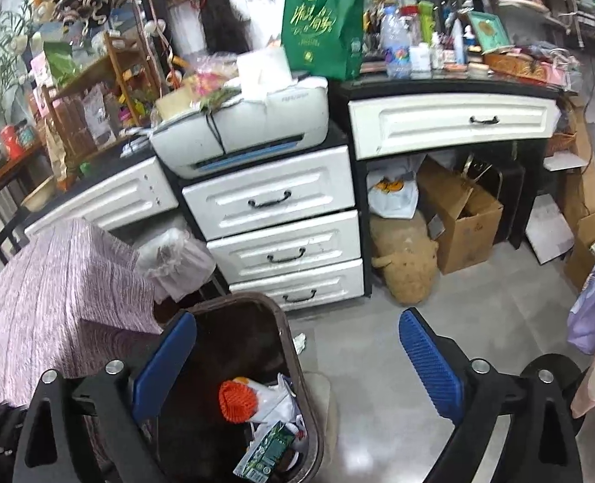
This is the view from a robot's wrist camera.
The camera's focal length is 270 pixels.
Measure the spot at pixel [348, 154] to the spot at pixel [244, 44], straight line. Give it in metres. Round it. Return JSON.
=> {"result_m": 0.54}
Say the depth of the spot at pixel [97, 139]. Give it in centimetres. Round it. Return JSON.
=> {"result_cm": 70}
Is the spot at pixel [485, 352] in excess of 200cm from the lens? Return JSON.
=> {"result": false}
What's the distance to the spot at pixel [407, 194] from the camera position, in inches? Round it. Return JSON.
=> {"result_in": 34}
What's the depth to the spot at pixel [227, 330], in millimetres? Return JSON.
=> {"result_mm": 427}
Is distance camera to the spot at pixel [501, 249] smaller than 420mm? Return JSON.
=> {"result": false}
